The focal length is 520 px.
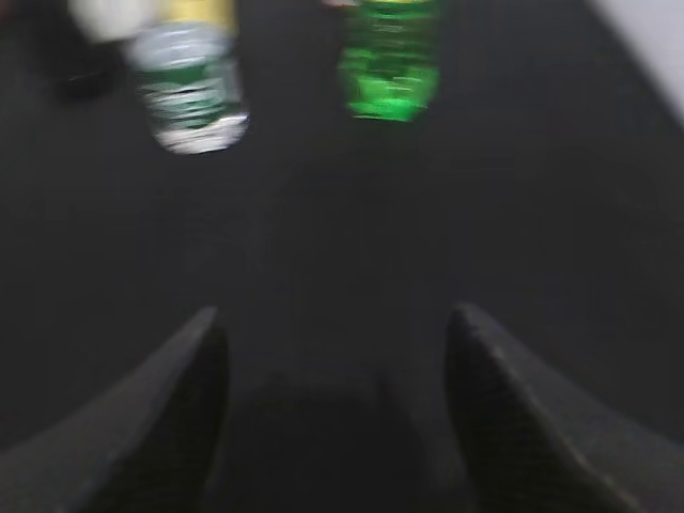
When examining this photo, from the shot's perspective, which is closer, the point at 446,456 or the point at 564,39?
the point at 446,456

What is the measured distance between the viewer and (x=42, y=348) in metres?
0.303

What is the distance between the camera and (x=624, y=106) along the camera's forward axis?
0.403m

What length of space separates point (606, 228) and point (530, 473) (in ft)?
0.997

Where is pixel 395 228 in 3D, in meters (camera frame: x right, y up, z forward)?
(0.034, 0.006, 0.347)

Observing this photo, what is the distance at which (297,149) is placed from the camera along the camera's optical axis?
39.1 centimetres

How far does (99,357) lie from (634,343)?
0.301m

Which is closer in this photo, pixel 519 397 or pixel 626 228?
pixel 519 397

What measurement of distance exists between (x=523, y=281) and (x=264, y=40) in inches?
12.12

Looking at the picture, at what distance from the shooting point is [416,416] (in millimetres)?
277

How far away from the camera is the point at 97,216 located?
359mm

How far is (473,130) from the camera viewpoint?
1.293 ft

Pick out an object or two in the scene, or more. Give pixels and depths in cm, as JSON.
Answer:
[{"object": "blurred cestbon", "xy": [192, 84], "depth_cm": 33.4}]

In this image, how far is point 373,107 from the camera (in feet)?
1.319

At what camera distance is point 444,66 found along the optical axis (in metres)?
0.437

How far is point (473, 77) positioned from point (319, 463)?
316 mm

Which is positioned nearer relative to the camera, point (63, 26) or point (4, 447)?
point (4, 447)

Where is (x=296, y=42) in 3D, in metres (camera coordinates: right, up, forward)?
(-0.042, 0.172, 0.464)
